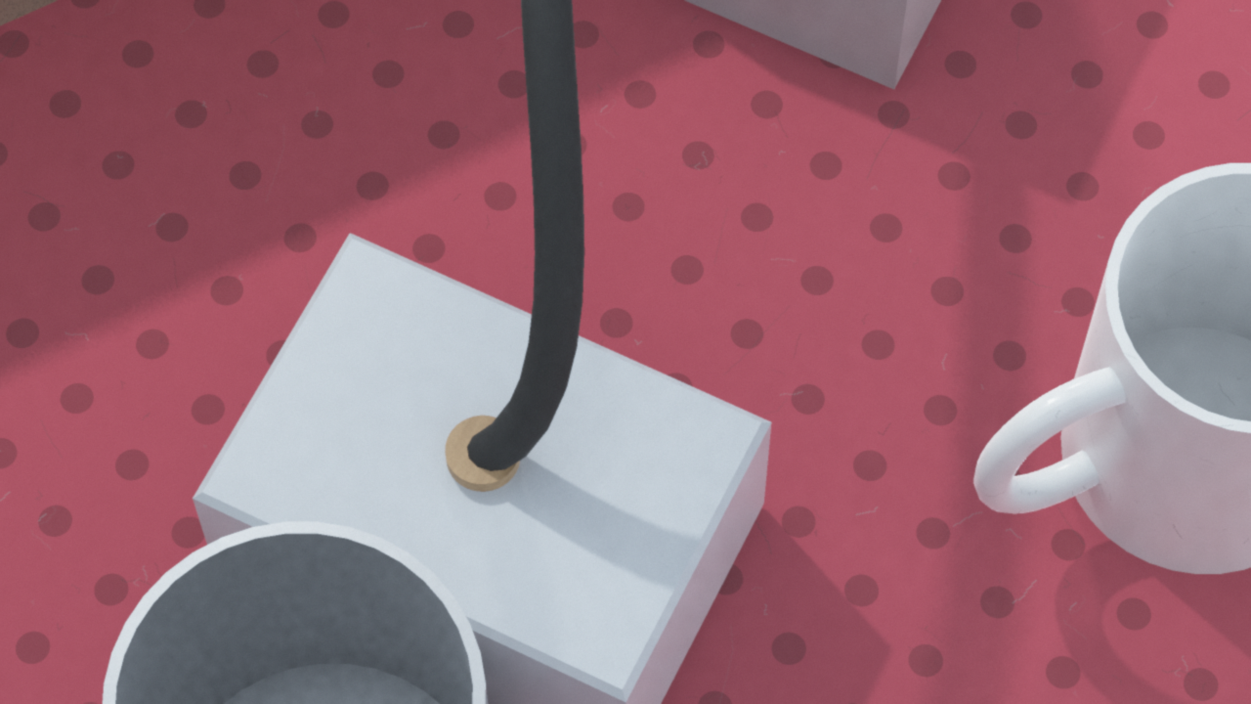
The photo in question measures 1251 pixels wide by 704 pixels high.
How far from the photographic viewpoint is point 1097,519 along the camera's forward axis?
35.74 inches

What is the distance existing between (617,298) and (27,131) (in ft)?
0.585

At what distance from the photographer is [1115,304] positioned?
83.3cm

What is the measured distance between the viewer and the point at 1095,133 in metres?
0.962

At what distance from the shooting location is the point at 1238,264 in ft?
2.934

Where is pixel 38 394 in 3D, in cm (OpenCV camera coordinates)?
(-16.3, 1.2, 92.8)

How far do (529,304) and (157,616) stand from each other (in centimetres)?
17.7

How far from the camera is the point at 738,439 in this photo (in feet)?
2.813

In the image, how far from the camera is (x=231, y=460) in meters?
0.855

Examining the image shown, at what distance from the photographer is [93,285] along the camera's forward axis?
942mm

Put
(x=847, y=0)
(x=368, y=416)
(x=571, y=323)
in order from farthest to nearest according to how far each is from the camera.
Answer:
(x=847, y=0)
(x=368, y=416)
(x=571, y=323)

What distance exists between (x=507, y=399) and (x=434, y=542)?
0.142 ft

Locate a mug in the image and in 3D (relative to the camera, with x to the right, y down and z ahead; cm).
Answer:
[1134,425], at (12.9, 1.9, 84.7)

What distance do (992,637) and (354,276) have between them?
196 millimetres

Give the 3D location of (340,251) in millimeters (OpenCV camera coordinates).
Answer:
(-75, -26, 882)

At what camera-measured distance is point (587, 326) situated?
36.88 inches

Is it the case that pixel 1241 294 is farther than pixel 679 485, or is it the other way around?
pixel 1241 294

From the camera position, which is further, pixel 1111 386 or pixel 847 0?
pixel 847 0
